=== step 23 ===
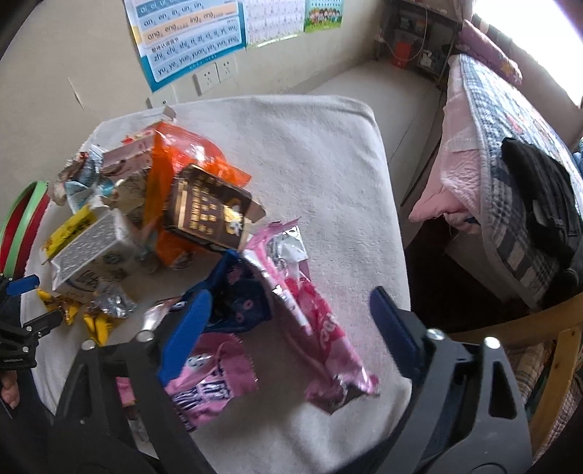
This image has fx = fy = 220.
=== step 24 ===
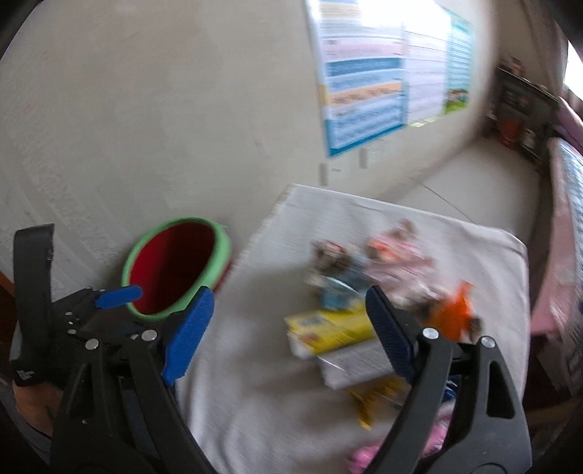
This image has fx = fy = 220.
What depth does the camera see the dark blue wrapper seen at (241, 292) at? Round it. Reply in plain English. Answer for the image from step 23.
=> The depth is 0.16 meters.
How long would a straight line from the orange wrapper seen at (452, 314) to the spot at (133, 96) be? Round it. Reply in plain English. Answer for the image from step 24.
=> It comes to 0.60 meters.
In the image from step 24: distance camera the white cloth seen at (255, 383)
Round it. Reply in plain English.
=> Its depth is about 0.24 meters.
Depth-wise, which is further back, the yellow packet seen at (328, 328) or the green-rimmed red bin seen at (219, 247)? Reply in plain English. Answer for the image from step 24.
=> The green-rimmed red bin is the more distant one.
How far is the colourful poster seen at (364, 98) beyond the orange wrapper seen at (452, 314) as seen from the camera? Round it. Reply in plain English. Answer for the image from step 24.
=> Roughly 0.36 meters farther from the camera.
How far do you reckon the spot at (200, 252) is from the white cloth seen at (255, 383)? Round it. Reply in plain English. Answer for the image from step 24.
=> About 0.33 meters.
